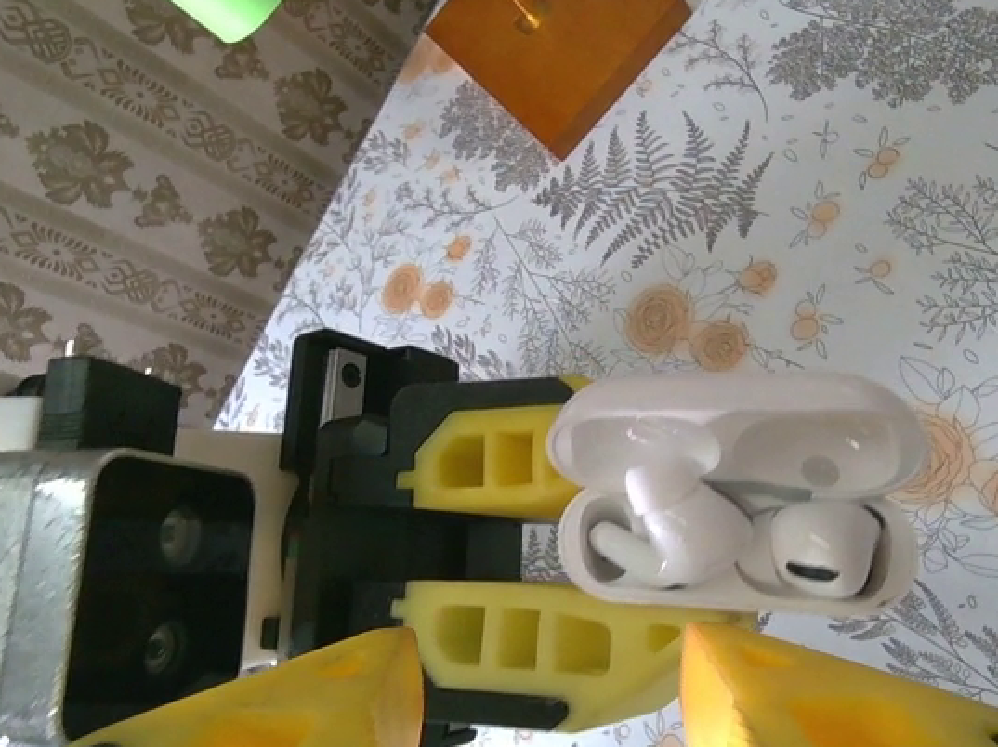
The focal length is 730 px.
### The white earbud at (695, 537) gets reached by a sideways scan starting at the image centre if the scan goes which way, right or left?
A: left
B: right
B

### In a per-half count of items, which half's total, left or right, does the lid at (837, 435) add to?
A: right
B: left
A

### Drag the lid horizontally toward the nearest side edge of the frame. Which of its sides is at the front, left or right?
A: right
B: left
A

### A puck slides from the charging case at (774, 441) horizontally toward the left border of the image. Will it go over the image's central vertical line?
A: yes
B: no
A

